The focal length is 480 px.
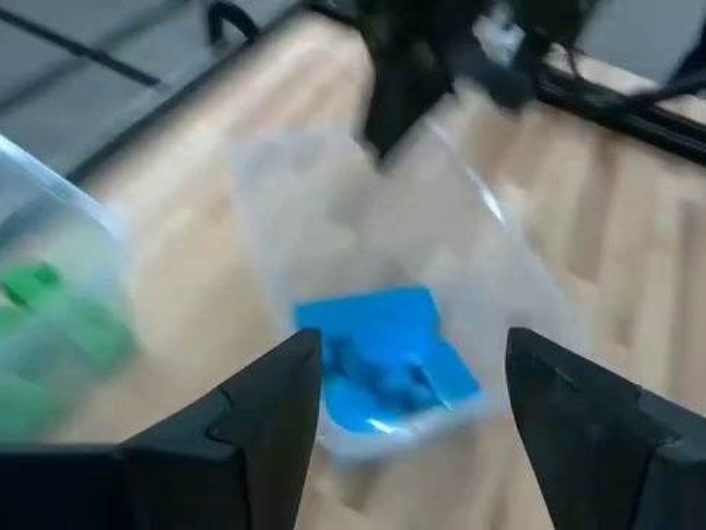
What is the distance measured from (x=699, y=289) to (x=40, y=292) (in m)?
0.67

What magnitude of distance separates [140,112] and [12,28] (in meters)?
2.07

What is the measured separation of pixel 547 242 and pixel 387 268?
0.20 meters

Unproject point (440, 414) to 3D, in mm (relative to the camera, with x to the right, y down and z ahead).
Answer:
(71, 121, 381)

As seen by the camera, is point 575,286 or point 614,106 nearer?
point 575,286

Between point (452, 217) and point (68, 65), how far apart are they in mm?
2043

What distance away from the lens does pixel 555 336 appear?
0.47 m

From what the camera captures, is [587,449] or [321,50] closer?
[587,449]

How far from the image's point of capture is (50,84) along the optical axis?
188.5 cm

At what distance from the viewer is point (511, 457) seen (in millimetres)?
395

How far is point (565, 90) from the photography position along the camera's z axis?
2.282ft

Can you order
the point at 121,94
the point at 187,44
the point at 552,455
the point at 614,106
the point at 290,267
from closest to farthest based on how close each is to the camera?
1. the point at 552,455
2. the point at 290,267
3. the point at 614,106
4. the point at 121,94
5. the point at 187,44

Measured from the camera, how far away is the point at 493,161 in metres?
0.62

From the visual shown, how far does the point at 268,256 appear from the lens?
488 mm

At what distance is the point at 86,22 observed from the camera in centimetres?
215.5

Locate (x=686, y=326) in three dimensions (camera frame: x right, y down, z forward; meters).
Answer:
(0.361, 0.066, 0.495)

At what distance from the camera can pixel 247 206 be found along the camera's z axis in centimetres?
52.3

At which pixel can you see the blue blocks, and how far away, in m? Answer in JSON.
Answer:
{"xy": [380, 359], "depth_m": 0.379}
